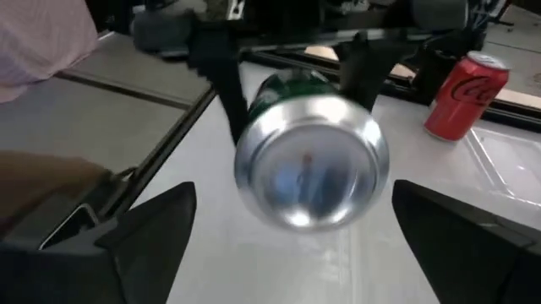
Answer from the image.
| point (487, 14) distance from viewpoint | 39cm |
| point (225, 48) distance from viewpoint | 14cm |
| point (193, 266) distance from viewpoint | 23cm |
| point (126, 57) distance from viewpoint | 210cm |
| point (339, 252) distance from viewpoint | 25cm |
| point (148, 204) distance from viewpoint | 8cm |
